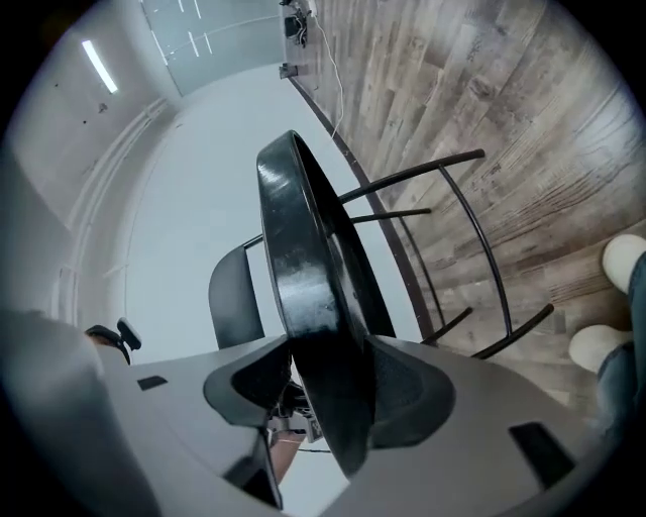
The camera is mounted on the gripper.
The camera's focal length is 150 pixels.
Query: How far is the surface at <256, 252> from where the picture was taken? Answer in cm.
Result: 76.9
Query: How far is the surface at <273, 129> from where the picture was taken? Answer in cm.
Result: 109.9
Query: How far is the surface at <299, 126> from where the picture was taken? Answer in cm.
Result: 111.3
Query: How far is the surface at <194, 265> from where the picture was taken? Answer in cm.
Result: 75.1
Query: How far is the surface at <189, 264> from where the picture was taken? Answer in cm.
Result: 75.1
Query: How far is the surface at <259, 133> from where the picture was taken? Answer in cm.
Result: 108.5
